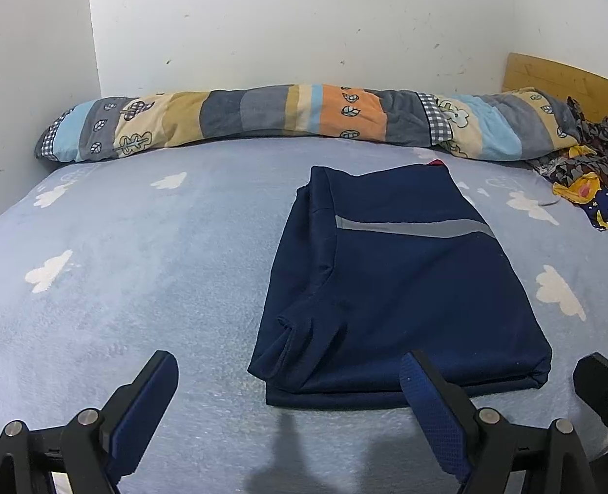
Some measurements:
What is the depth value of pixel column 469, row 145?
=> About 0.67 metres
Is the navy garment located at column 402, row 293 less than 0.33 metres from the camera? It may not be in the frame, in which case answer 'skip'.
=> Yes
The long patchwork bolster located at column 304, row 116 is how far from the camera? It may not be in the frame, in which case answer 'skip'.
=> About 0.70 metres
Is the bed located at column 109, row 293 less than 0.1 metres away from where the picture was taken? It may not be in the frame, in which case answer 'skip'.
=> No
